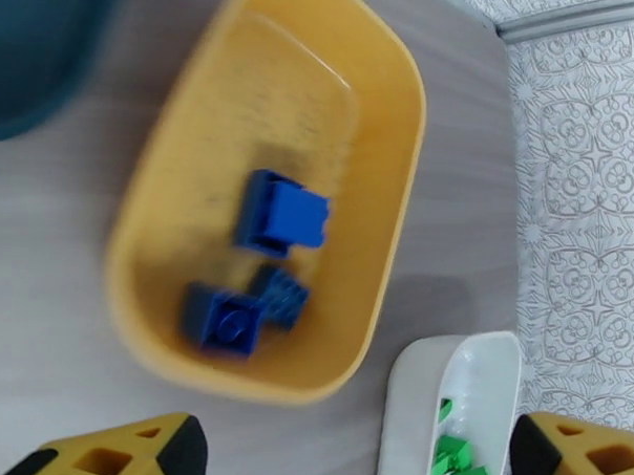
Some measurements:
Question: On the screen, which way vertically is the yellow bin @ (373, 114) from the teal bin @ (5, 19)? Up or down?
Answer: down

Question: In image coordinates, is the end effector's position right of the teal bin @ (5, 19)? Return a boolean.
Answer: true

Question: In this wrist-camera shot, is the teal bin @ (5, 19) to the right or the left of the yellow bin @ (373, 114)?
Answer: left

